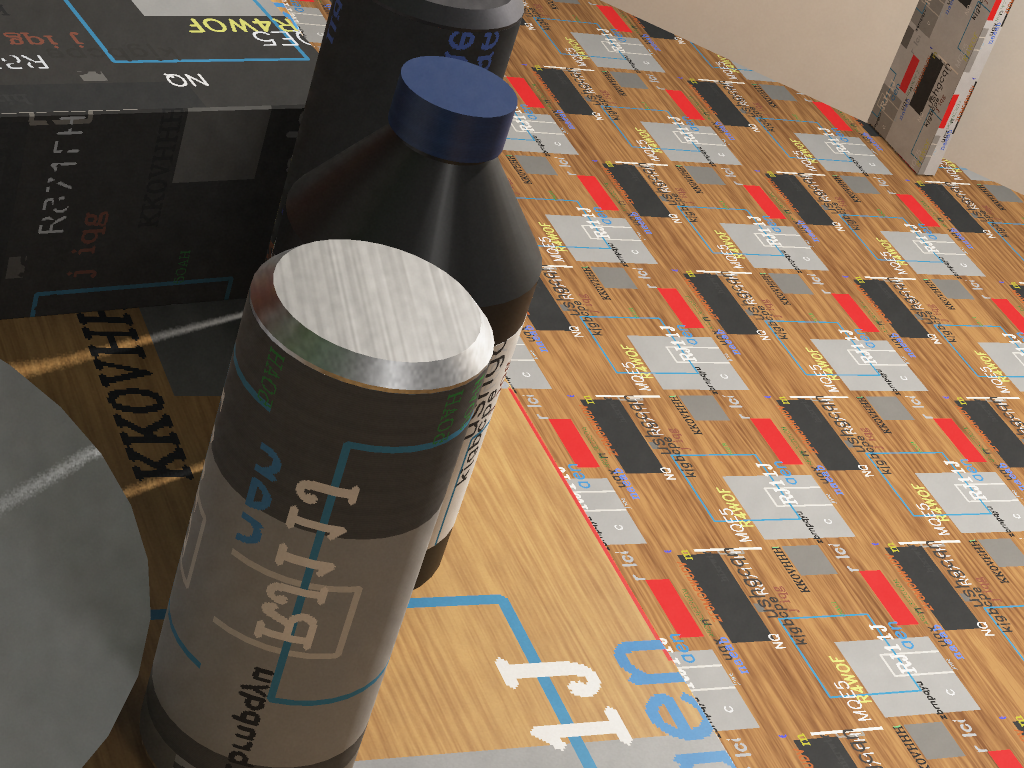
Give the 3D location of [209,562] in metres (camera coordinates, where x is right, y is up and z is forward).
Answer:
(-0.066, -0.039, 0.458)

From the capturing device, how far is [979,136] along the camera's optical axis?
3.082 metres

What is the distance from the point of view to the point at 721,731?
6.270 feet

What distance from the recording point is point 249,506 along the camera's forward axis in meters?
0.443

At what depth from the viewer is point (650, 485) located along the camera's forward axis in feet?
7.221

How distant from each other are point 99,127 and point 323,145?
6.5cm

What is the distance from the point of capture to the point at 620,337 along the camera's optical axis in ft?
7.972

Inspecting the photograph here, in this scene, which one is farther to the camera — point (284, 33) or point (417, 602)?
point (284, 33)

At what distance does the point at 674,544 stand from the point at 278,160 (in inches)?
59.80

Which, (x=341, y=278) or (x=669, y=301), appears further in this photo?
(x=669, y=301)

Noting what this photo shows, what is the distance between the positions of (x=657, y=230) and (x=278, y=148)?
2.051 meters

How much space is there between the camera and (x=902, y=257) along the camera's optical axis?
2809mm

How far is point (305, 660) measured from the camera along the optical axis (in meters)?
0.461

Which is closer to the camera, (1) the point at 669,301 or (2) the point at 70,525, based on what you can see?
(2) the point at 70,525

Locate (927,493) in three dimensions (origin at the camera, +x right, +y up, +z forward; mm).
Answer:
(465, -123, 2343)

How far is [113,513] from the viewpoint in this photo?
1.770ft

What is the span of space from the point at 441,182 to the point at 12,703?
0.161 metres
